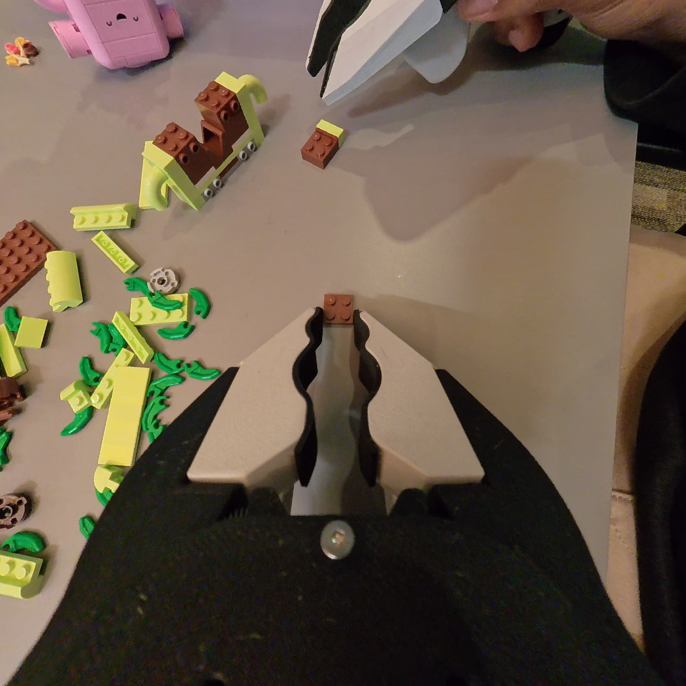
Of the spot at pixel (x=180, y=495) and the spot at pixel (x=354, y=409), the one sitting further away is the spot at pixel (x=354, y=409).
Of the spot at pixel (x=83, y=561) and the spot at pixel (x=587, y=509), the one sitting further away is the spot at pixel (x=587, y=509).
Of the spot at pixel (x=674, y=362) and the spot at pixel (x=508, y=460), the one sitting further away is the spot at pixel (x=674, y=362).
